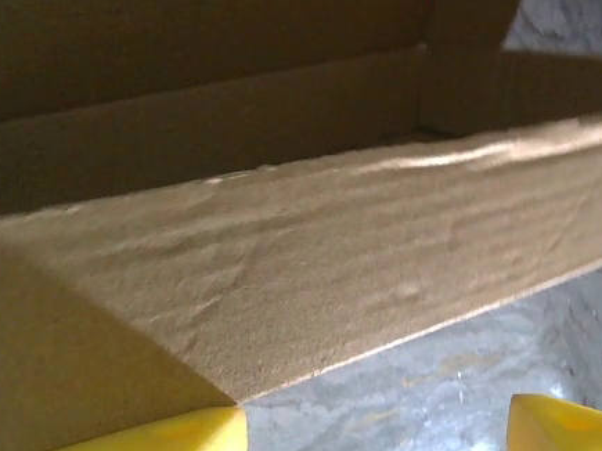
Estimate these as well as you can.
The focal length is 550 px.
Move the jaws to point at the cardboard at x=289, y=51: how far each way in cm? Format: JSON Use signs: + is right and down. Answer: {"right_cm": -3.2, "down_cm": -4.0}
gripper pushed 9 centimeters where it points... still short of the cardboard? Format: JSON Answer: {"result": true}
